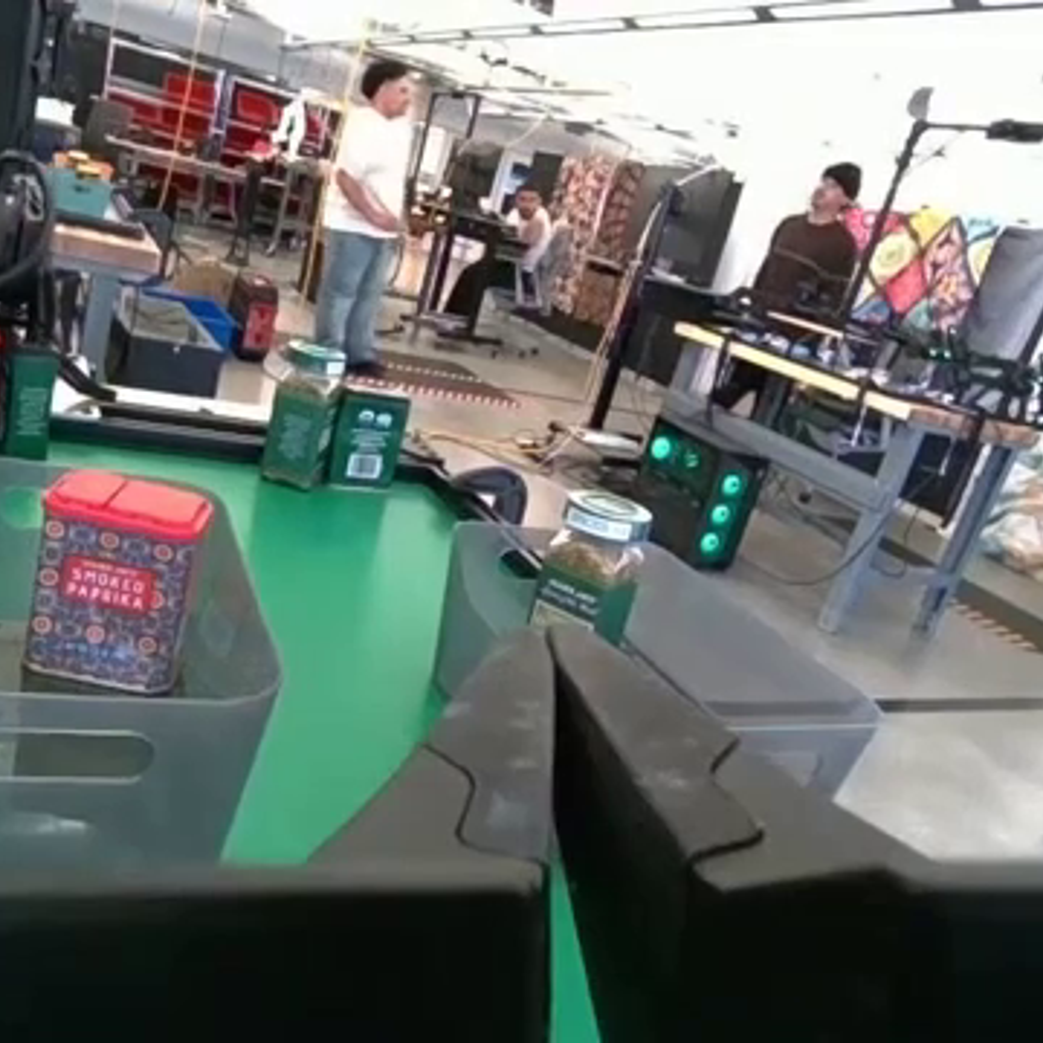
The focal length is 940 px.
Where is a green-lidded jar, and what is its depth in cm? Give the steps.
Location: (583, 583)
Opposite edges: (550, 553), (634, 573)
Size in the image = √((634 − 550)² + (573 − 553)²) = 86 px
Physical size ≈ 4.5 cm
Depth = focal length × physical size ÷ size in the image = 940 × 4.5 ÷ 86 = 49.2 cm
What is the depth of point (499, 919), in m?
0.034
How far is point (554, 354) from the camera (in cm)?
469.3
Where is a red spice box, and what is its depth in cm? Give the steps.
Location: (128, 522)
Opposite edges: (39, 566), (190, 596)
Size in the image = √((190 − 39)² + (596 − 566)²) = 154 px
Physical size ≈ 5.5 cm
Depth = focal length × physical size ÷ size in the image = 940 × 5.5 ÷ 154 = 33.6 cm
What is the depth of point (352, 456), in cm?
78.1
